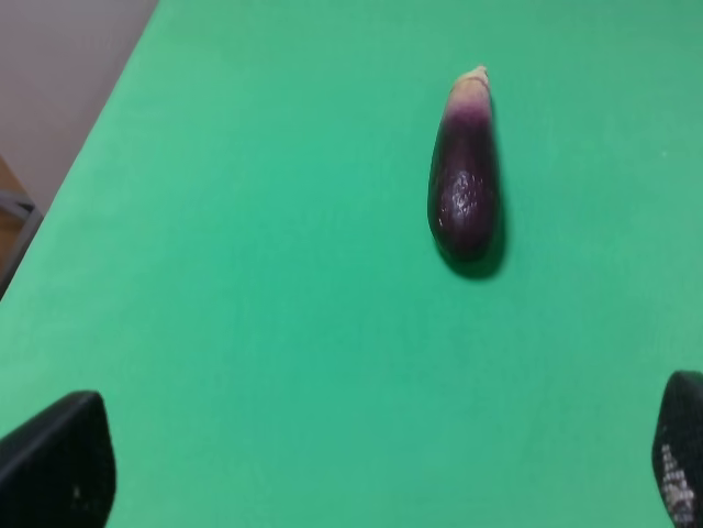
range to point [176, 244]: 421mm.
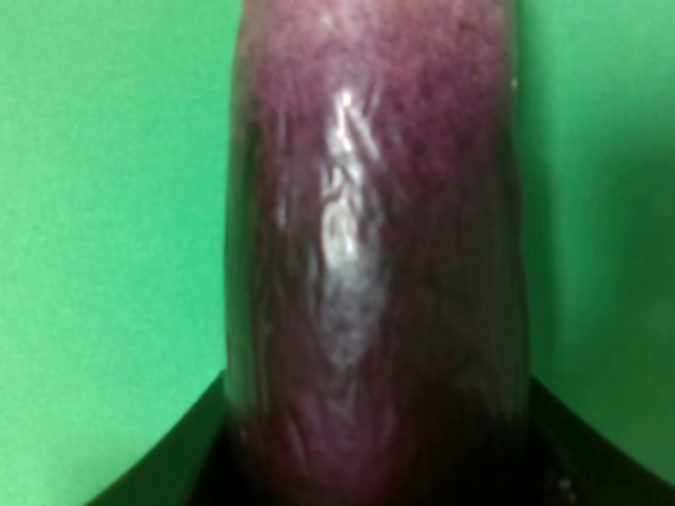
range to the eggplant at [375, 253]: 79mm.
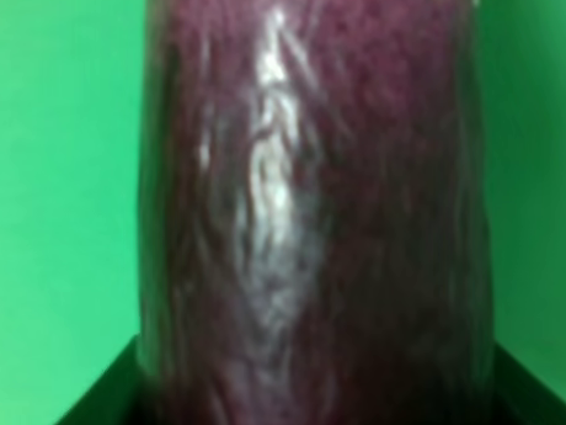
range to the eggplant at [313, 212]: 81mm.
